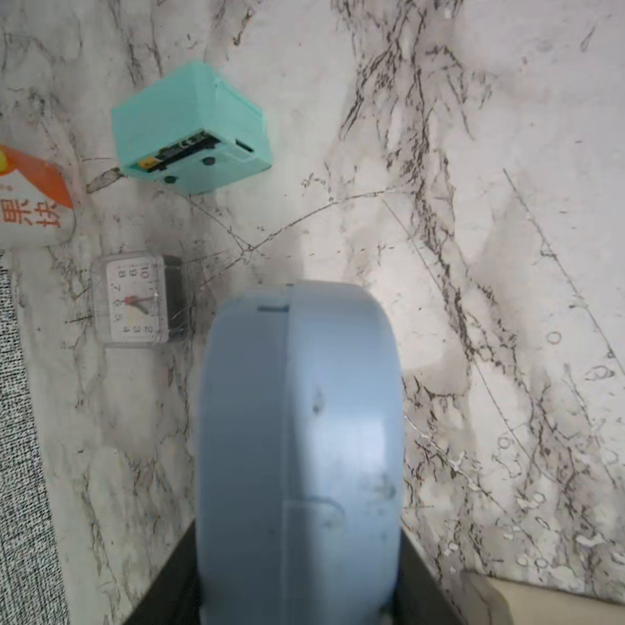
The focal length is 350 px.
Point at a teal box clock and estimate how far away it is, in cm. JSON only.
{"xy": [189, 128], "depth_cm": 14.8}
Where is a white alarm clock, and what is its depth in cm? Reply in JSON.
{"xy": [137, 300], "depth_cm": 22.8}
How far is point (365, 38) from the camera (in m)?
0.165
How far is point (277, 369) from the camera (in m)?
0.066
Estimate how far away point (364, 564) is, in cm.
6.4
